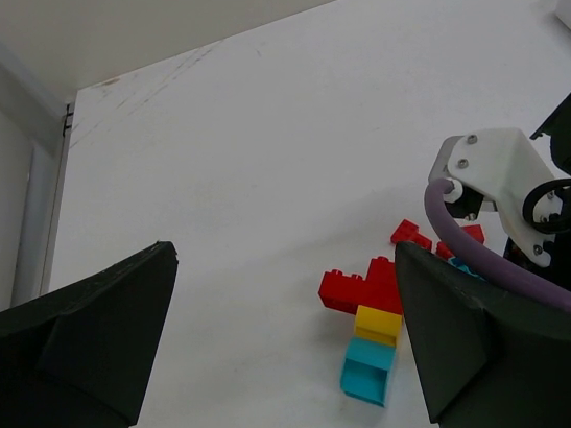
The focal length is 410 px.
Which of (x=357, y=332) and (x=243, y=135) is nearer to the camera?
(x=357, y=332)

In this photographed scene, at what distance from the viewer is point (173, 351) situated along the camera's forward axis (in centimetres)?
37.8

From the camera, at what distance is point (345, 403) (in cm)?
32.0

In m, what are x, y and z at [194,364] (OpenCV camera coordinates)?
(-0.080, 0.134, 0.367)

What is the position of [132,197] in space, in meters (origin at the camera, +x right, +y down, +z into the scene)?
(-0.183, -0.019, 0.491)

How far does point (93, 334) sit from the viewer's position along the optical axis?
9.4 cm

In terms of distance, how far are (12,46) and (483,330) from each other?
68.7cm

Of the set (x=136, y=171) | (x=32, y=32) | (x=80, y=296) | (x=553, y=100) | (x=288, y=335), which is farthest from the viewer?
(x=32, y=32)

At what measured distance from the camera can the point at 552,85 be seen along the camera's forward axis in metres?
0.427

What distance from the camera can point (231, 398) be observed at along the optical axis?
344 mm

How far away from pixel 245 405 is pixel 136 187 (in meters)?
0.289

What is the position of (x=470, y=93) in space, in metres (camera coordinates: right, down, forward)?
(0.208, -0.136, 0.448)

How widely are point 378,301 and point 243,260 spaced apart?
16.0 centimetres

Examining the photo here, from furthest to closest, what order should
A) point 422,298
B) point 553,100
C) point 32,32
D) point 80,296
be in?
point 32,32
point 553,100
point 422,298
point 80,296

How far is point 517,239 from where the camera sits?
0.207m

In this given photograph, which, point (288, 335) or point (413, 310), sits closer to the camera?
point (413, 310)

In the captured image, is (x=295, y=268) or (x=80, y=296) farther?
(x=295, y=268)

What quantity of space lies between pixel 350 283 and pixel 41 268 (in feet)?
1.230

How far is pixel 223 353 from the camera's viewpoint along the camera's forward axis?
365mm

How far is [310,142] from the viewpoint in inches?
18.43

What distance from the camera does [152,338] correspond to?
0.428 ft

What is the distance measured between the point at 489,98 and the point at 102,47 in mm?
526

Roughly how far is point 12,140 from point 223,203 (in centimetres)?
40.6
